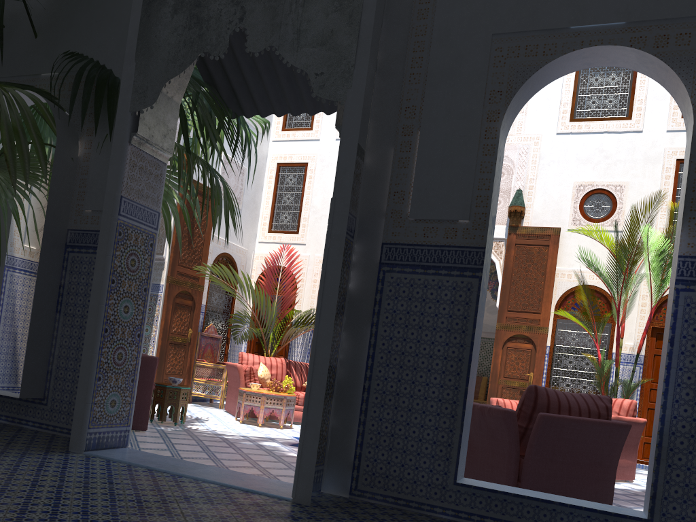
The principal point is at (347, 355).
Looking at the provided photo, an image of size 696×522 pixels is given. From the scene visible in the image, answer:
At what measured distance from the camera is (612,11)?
2.29 meters

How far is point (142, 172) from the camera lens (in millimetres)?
2891

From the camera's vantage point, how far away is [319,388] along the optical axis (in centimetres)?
232

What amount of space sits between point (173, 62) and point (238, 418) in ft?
12.7

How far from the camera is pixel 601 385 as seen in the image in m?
5.81

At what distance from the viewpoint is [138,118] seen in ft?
9.28

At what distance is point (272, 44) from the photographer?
2.52 metres

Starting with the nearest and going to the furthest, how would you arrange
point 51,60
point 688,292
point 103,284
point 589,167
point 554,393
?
1. point 688,292
2. point 103,284
3. point 554,393
4. point 51,60
5. point 589,167

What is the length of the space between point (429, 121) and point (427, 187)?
0.29 m

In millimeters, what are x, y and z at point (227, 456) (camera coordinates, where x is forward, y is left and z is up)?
(3712, 752, -632)

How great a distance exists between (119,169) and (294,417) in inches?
151

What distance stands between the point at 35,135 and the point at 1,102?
21cm

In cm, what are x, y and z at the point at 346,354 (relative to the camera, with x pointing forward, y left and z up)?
(261, 1, 0)

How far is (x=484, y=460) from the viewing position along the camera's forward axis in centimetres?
308

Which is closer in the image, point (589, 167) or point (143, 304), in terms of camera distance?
point (143, 304)

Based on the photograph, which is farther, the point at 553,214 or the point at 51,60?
the point at 553,214

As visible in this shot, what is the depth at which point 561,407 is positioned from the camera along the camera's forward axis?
9.63 feet

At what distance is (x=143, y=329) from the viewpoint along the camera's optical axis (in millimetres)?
3014

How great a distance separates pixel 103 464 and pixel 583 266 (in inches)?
223

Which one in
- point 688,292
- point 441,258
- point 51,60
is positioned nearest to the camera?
point 688,292

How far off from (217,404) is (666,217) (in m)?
5.55

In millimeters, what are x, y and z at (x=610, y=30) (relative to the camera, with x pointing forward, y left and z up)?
(2297, -1011, 1253)

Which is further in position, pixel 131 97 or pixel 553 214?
pixel 553 214
